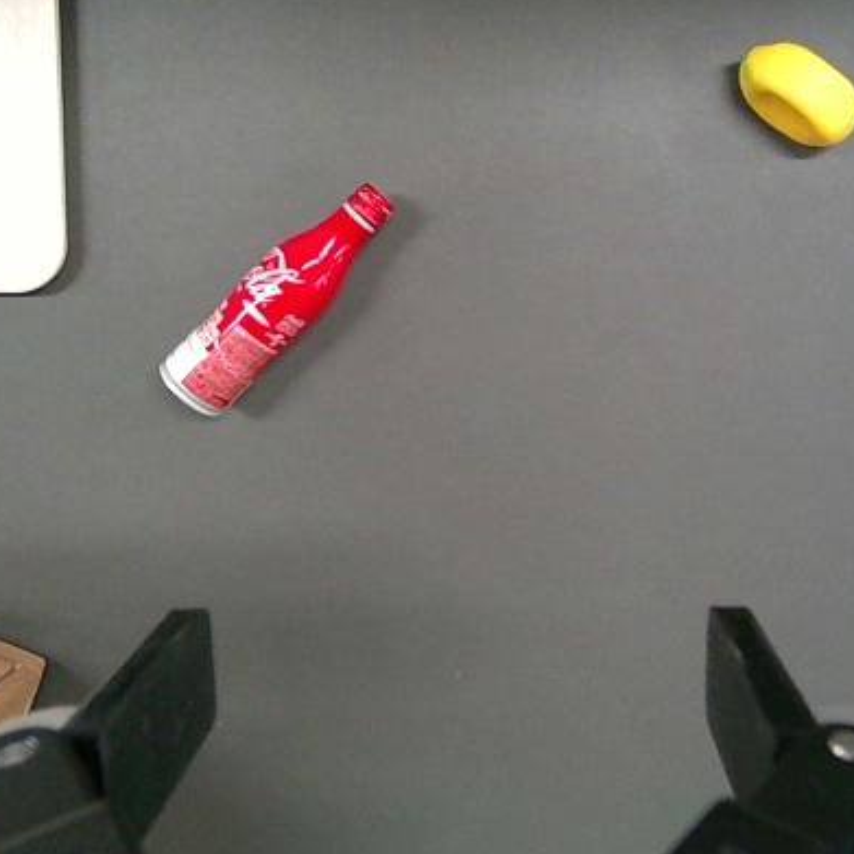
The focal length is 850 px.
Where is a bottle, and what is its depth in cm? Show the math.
Location: (287, 291)
Opposite edges: (180, 398), (384, 194)
Size in pixels = sqrt((384 - 180)^2 + (398 - 194)^2) = 288 px
Actual size ≈ 19.1 cm
Distance from the camera = focal length * actual size / size in pixels = 850 * 19.1 / 288 = 56.4 cm
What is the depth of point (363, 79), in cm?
59.2
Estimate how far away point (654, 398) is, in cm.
60.4
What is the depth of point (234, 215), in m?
0.597
